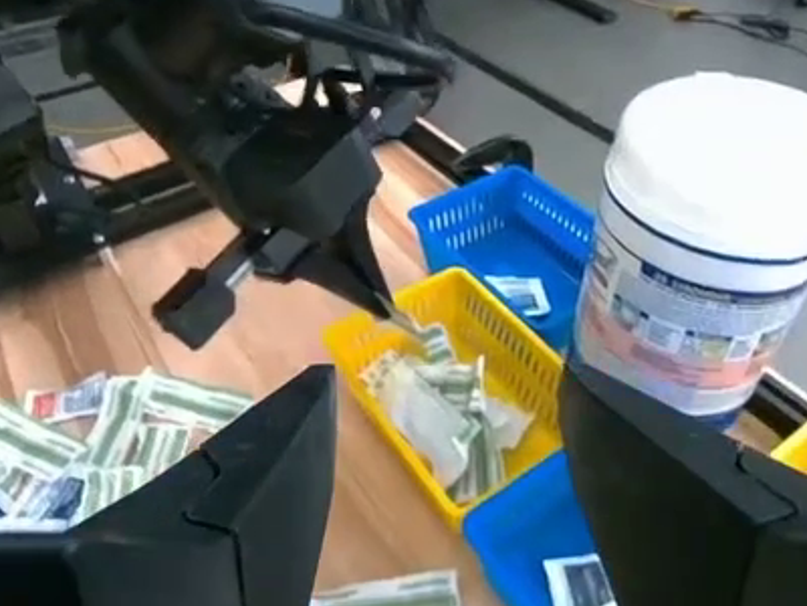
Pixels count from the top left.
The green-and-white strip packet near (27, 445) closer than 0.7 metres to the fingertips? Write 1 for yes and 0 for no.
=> 1
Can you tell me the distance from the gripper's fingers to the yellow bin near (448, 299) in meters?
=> Straight-line range from the fingertips to the yellow bin near (448, 299): 0.351 metres.
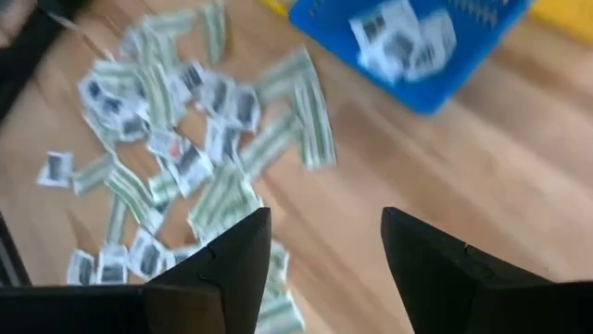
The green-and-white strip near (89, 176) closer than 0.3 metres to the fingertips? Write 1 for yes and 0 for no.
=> 0
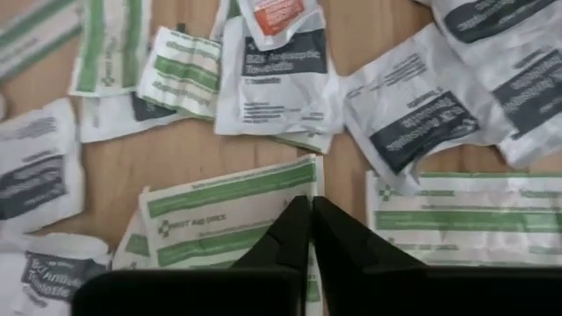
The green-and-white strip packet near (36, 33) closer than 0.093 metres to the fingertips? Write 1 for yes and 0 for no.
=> 0
